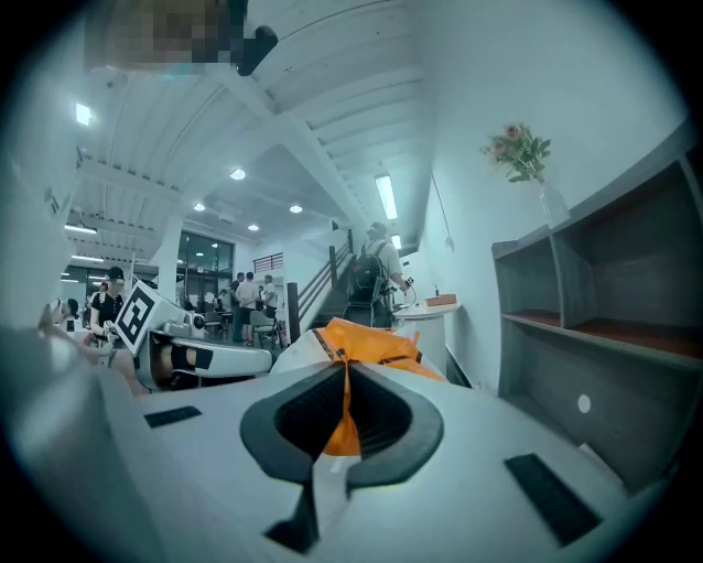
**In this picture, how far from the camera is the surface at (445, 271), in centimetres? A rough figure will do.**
186 centimetres.

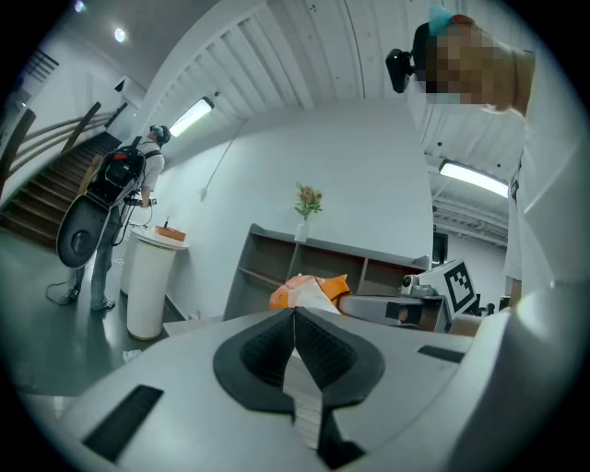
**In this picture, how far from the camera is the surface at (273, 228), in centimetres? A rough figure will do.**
90 centimetres.

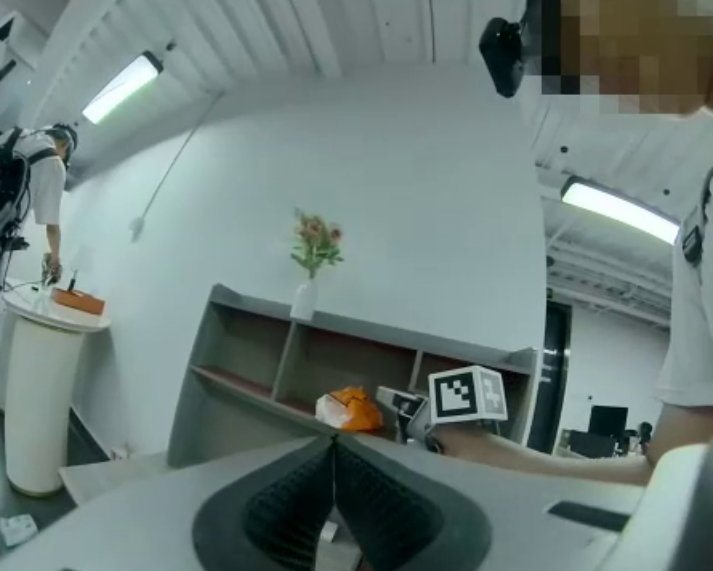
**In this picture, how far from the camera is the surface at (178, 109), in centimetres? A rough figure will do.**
164 centimetres.

